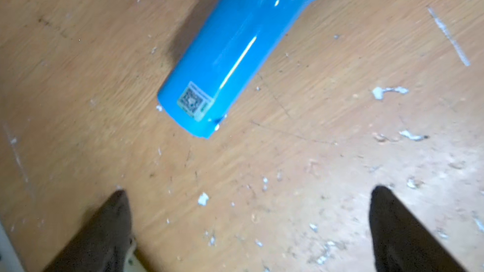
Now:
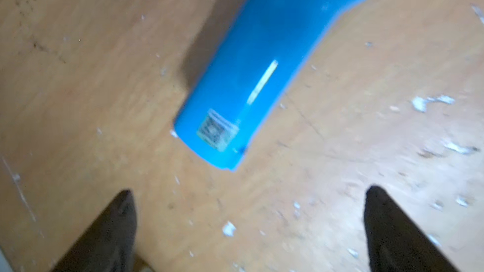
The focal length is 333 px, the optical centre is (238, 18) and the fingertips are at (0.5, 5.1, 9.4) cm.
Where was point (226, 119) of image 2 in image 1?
[204, 91]
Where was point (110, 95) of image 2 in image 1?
[104, 69]
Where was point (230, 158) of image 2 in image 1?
[206, 127]
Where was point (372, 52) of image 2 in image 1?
[339, 44]
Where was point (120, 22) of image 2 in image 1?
[118, 3]
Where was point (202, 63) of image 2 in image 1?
[186, 42]
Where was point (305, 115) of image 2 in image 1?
[277, 97]
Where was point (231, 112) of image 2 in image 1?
[208, 85]
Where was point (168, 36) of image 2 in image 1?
[160, 18]
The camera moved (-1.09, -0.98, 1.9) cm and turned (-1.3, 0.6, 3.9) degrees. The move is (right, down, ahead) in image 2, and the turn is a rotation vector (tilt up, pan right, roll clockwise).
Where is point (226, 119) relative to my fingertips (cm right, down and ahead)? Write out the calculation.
In image 1: (204, 91)
Lens distortion: small
Without the rotation = (204, 91) rotated by (1.3, -0.6, -3.9) degrees = (205, 85)
Parallax in y = 85 - 119 = -34 px
Pixels from centre = 85 - 18 = 67 px
Depth = (focal length * move down - pixels from centre * move ahead) / parallax = (333 * (-0.98) - 67 * 1.9) / (-34) = (-326.34 - 127.3) / (-34) = -453.64 / (-34) = 13.3 cm
Right of the camera ~ -0.5 cm
Down from the camera ~ 3.8 cm
Offset = (right, down, depth) - fingertips = (-0.5, 3.8, 13.3) - (0.5, 5.1, 9.4) = (-1.0, -1.3, 3.9) cm
Between the fingers? no
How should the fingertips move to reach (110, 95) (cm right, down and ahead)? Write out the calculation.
In image 1: (104, 69)
Lens distortion: small
Without the rotation = (104, 69) rotated by (1.3, -0.6, -3.9) degrees = (104, 71)
Parallax in y = 71 - 95 = -24 px
Pixels from centre = 71 - 18 = 53 px
Depth = (focal length * move down - pixels from centre * move ahead) / parallax = (333 * (-0.98) - 53 * 1.9) / (-24) = (-326.34 - 100.7) / (-24) = -427.04 / (-24) = 17.8 cm
Right of the camera ~ -6.9 cm
Down from the camera ~ 3.8 cm
Offset = (right, down, depth) - fingertips = (-6.9, 3.8, 17.8) - (0.5, 5.1, 9.4) = (-7.4, -1.3, 8.4) cm
Between the fingers? no
